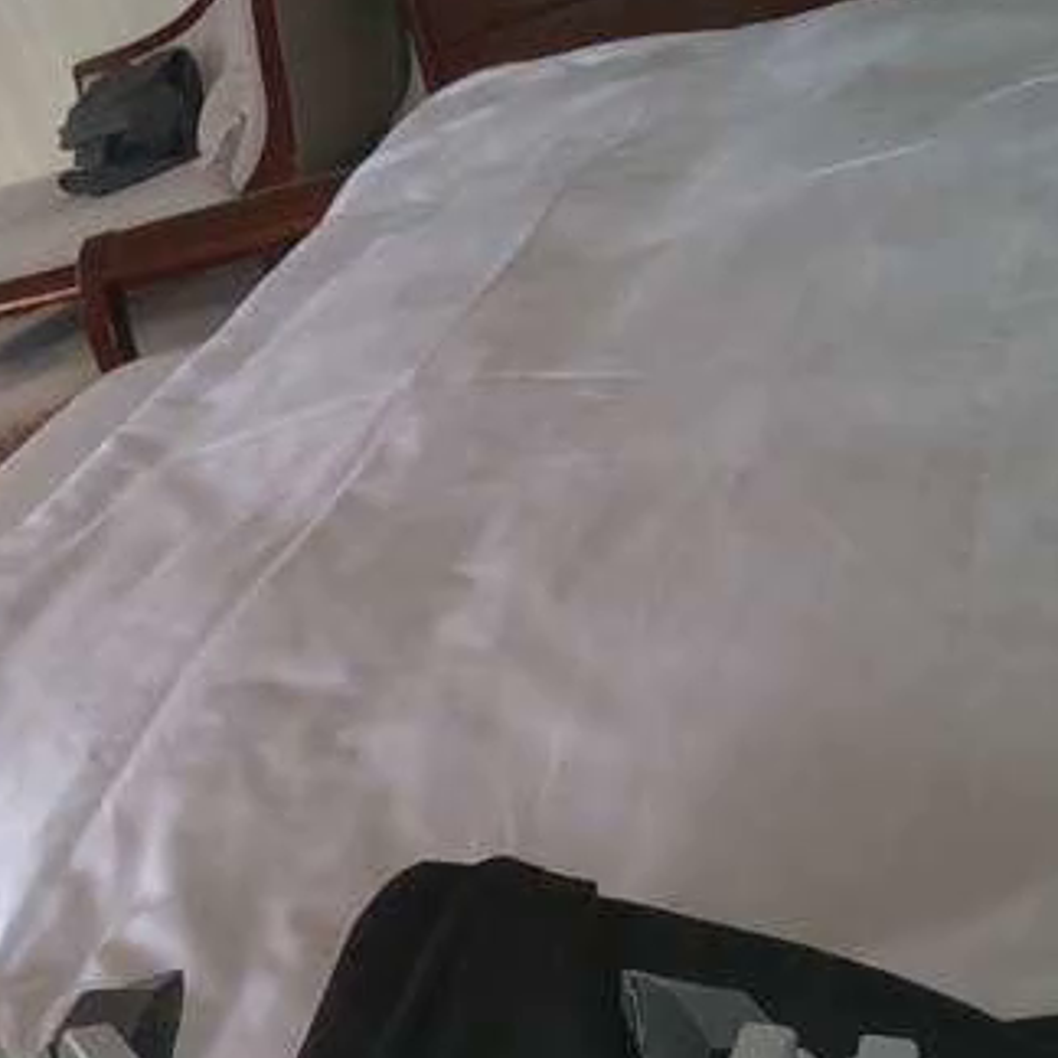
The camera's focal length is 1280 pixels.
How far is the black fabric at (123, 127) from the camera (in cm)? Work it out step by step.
Physical span ≈ 35.3 cm
Edge pixels: (74, 149), (200, 95)
Apparent span = sqrt((200 - 74)^2 + (149 - 95)^2) = 137 px
Distance from the camera = focal length * physical span / apparent span = 1280 * 35.3 / 137 = 329.8 cm
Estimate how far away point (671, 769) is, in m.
0.445
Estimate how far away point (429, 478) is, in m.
0.667
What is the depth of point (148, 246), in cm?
167.7
